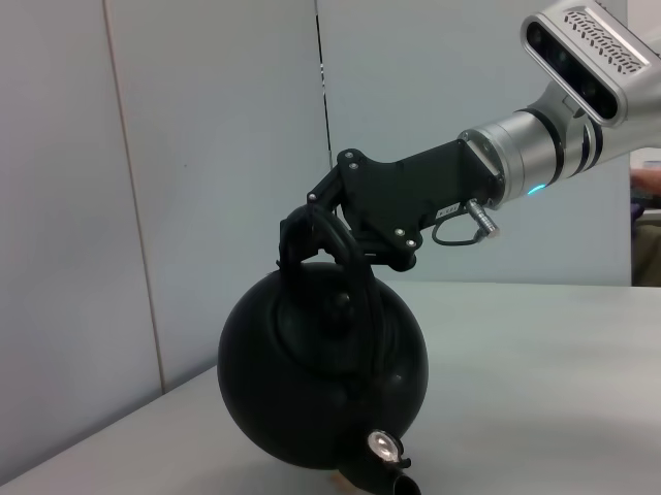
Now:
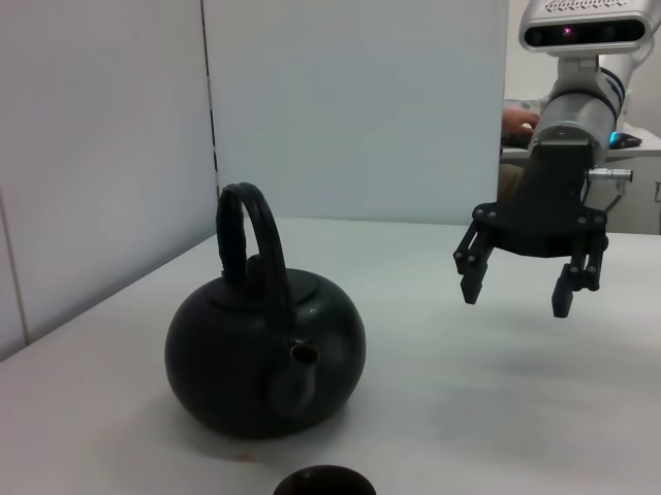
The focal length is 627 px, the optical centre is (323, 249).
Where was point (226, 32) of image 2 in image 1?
[347, 108]
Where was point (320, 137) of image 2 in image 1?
hidden
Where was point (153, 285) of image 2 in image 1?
hidden
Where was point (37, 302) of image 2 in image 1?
[173, 355]
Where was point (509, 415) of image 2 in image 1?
[637, 472]
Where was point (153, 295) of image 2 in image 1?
hidden
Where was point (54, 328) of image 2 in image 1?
[187, 380]
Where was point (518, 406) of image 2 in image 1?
[648, 464]
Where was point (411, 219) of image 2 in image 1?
[537, 279]
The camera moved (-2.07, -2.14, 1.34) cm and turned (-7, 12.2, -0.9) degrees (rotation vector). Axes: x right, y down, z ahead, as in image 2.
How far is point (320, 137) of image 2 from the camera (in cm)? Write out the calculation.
Match in image 1: hidden, so can't triangulate
Estimated depth ≈ 87.2 cm
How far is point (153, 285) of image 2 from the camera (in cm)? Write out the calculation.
Match in image 1: hidden, so can't triangulate
Estimated depth ≈ 69.1 cm
